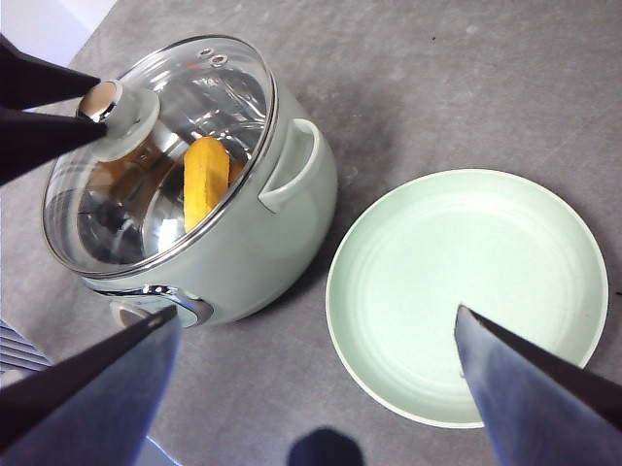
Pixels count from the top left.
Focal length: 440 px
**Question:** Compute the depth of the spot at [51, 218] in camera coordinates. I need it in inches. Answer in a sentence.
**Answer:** That's 15.2 inches.

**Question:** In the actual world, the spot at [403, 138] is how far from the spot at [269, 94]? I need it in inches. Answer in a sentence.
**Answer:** I get 6.4 inches.

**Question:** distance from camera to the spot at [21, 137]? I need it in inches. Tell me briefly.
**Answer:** Somewhere near 10.4 inches.

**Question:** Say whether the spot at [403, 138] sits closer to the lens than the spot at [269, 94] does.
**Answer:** No.

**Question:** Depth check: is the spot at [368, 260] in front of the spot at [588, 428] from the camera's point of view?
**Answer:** No.

